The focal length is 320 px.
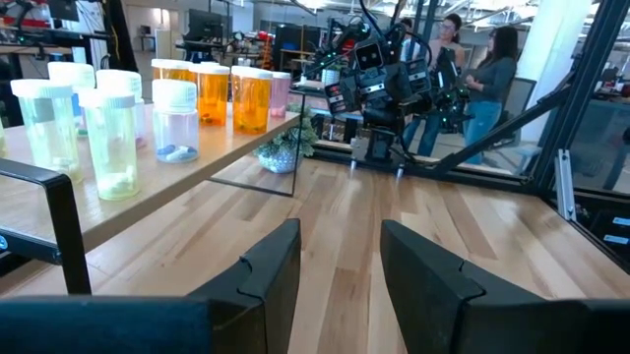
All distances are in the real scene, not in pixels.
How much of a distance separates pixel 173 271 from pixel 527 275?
0.445 m

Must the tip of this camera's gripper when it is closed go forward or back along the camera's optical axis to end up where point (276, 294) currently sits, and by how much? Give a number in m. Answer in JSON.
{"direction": "back", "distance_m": 0.044}

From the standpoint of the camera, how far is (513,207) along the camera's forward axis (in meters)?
0.631

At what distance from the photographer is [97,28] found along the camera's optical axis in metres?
3.866

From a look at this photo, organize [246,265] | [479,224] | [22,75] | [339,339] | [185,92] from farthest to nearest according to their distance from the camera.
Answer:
[22,75]
[479,224]
[339,339]
[185,92]
[246,265]

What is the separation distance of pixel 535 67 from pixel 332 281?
4019 millimetres

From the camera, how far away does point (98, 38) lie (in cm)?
387.2

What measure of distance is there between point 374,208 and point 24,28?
4.164 meters

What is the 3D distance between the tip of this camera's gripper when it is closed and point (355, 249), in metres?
0.336

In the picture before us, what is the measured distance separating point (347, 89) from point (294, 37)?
479.6 cm

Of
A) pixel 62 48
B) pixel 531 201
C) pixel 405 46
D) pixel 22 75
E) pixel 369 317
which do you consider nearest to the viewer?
pixel 369 317

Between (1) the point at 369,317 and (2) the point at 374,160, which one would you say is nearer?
(1) the point at 369,317

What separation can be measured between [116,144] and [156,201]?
4.4cm

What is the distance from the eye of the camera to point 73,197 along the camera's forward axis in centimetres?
14.9

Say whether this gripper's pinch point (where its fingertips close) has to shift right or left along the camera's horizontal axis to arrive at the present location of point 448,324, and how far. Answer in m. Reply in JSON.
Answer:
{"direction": "right", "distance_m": 0.017}

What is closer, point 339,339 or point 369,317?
point 339,339

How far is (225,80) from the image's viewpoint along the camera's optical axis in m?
0.374

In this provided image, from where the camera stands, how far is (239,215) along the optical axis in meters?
0.482

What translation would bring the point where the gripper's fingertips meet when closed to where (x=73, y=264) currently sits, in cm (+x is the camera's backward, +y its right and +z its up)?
(-4.8, -13.2, -2.3)

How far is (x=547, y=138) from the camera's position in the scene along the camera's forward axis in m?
0.663

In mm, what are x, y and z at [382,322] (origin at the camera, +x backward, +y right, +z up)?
(-320, 66, -143)

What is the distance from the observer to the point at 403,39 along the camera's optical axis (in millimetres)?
576

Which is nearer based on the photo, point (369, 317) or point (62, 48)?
point (369, 317)

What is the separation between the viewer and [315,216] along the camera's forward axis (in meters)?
0.505

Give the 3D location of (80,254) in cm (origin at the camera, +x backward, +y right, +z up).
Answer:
(-15.8, -11.9, -3.7)

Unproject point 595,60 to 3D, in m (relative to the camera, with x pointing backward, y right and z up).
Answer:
(-0.593, 0.522, 0.224)

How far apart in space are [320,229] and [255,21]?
17.298ft
